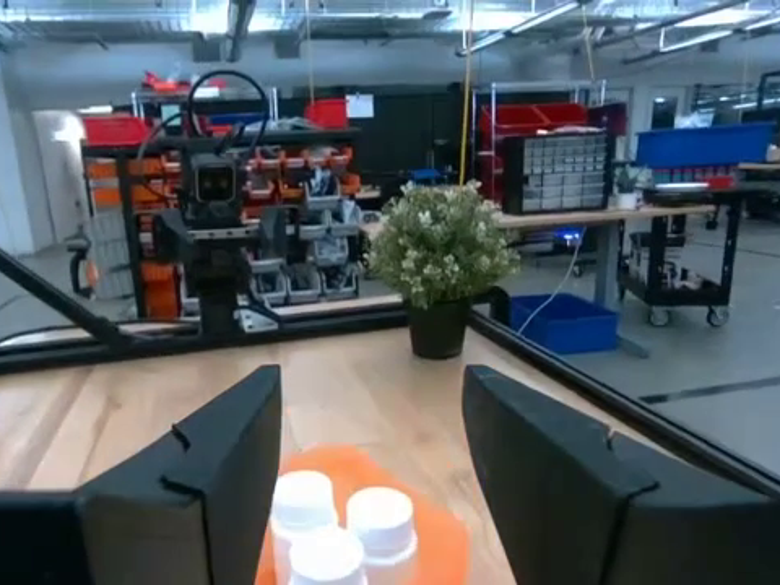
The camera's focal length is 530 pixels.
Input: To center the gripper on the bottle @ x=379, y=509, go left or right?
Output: Easy: right.
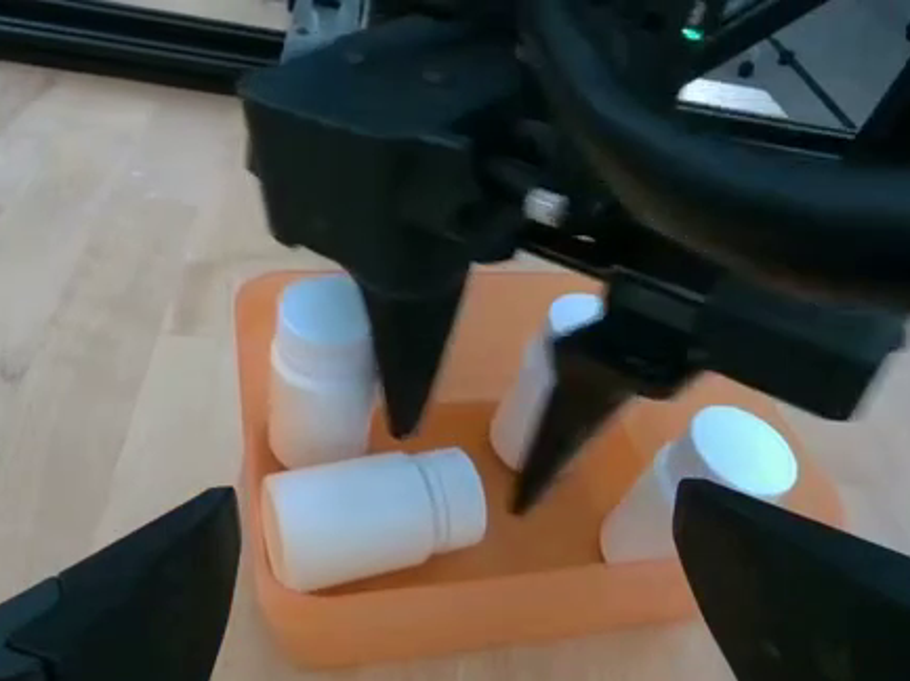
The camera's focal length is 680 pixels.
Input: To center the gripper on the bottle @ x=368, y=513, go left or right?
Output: Easy: left.
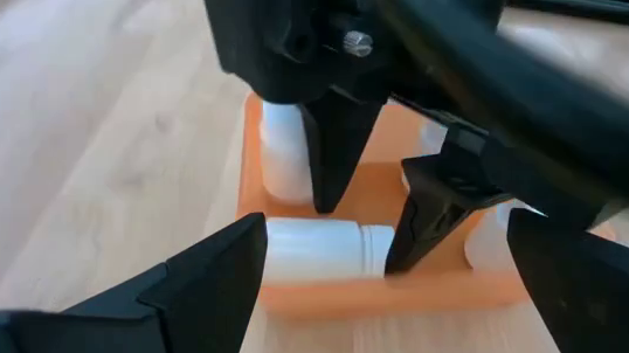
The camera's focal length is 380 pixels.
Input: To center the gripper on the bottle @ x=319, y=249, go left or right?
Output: Easy: left.
